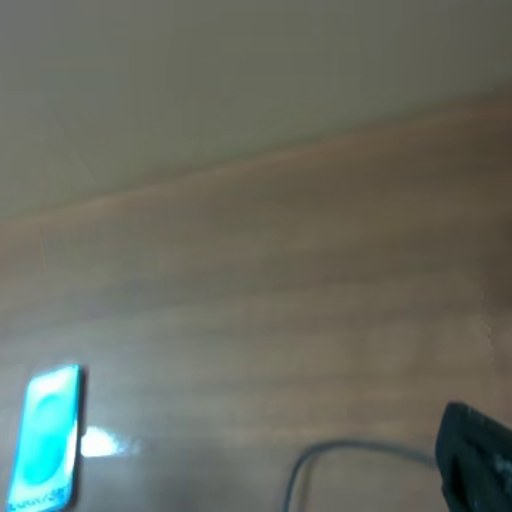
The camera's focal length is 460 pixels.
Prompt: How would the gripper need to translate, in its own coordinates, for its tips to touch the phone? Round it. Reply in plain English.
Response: 16 cm to the left, 29 cm down and 24 cm forward in the hand's frame.

